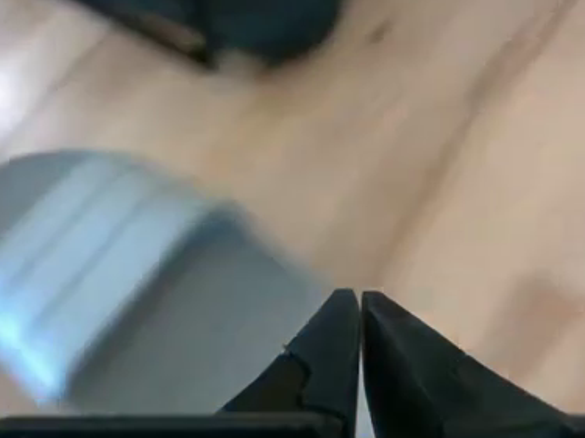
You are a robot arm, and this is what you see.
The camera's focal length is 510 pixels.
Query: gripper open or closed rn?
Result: Closed, or very nearly
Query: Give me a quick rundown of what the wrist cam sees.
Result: A blurry view of a light wood-look surface with a grey, slide-style sandal at the left, its pale bluish strap ridged or striped. A dark object is partly in view at the top edge. The black gripper fingers come in from the bottom.
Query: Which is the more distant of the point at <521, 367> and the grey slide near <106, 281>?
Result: the point at <521, 367>
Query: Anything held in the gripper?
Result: Nothing visible between the fingers
